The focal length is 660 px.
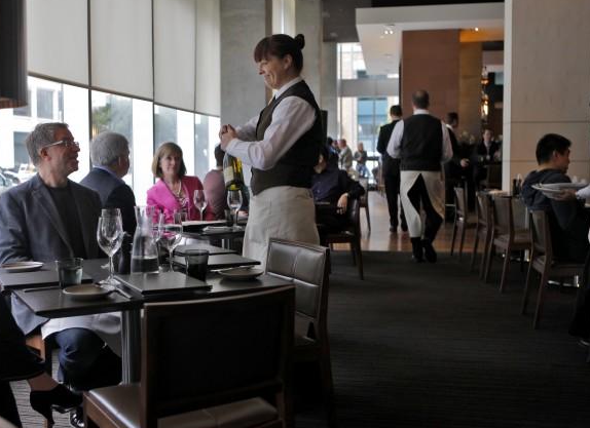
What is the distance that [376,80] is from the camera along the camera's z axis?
25.9 m

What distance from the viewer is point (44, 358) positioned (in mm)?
2651

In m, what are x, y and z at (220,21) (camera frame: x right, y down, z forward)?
(-1.05, -2.73, 9.37)

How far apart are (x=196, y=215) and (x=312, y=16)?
1128 centimetres

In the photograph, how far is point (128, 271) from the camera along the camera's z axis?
237 centimetres

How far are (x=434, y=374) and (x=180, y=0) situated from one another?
236 inches

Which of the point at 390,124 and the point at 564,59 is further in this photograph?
the point at 390,124

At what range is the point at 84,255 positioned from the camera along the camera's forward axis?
2.93 m

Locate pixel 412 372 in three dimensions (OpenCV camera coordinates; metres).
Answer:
(0.65, 0.88, 3.68)

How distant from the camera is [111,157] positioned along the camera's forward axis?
3660mm

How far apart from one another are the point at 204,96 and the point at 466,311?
539 centimetres

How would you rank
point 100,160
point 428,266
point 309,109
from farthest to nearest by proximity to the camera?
1. point 428,266
2. point 100,160
3. point 309,109

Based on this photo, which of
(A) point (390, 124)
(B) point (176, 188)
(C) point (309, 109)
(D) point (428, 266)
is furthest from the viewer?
(A) point (390, 124)

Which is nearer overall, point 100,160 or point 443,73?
point 100,160

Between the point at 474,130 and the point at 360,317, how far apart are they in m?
10.2

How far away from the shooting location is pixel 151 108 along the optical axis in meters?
7.16

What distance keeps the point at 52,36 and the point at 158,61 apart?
2.47m

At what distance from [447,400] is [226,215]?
1.85m

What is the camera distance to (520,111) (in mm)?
7634

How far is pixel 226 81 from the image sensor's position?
9317mm

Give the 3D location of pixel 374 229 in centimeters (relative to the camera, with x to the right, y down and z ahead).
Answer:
(128, 25, 1062)

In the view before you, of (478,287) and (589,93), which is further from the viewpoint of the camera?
(589,93)

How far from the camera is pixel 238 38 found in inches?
366
